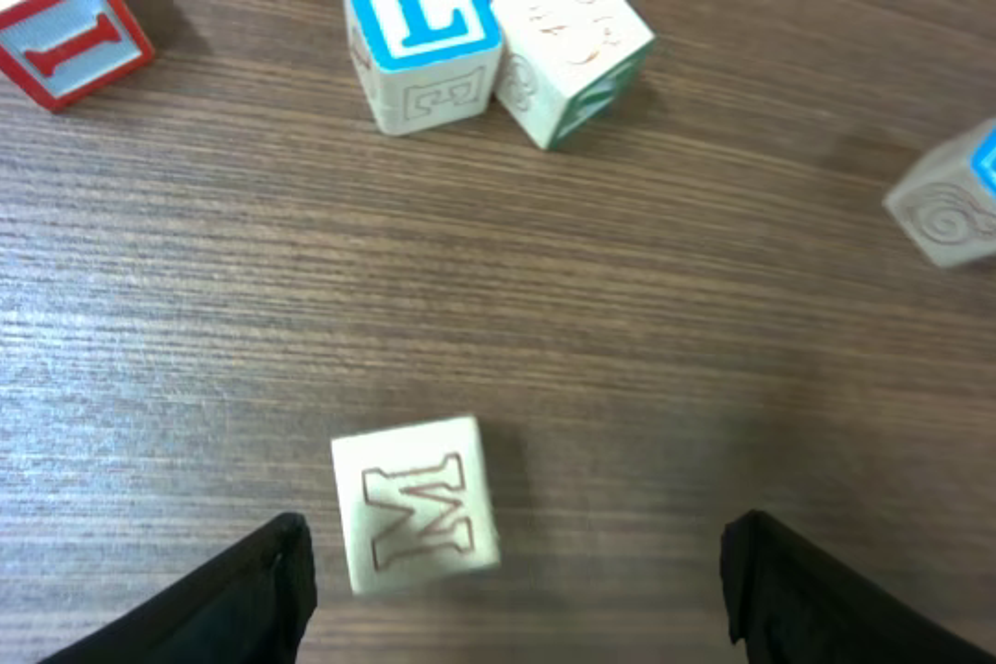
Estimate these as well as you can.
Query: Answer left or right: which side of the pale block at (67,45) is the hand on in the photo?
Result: right
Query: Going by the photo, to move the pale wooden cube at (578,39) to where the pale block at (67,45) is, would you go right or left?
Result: left
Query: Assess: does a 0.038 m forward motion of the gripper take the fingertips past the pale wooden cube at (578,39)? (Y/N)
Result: N.
